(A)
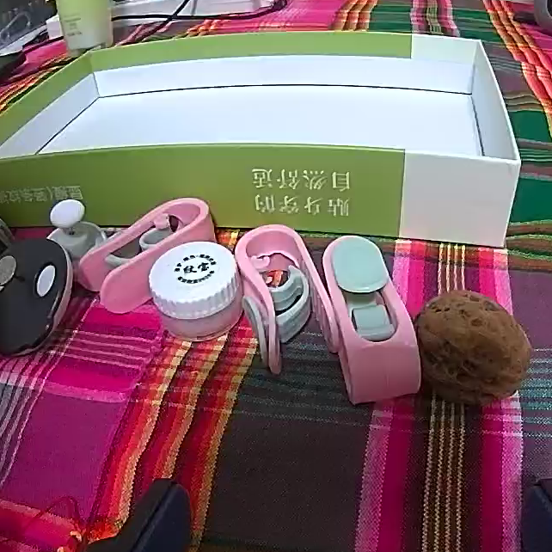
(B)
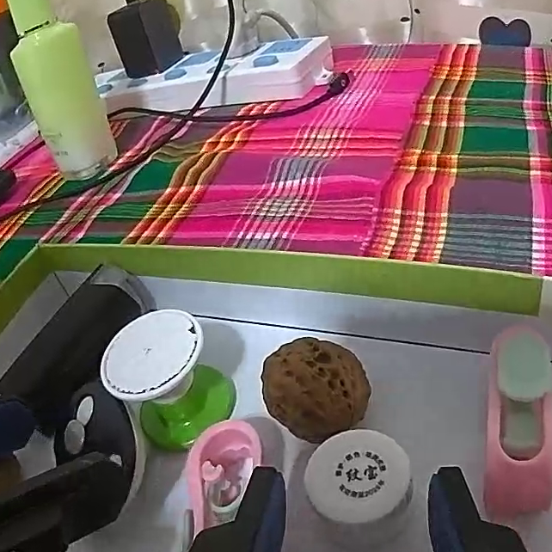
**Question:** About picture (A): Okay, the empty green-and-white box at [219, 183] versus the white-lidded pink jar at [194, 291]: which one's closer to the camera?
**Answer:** white-lidded pink jar

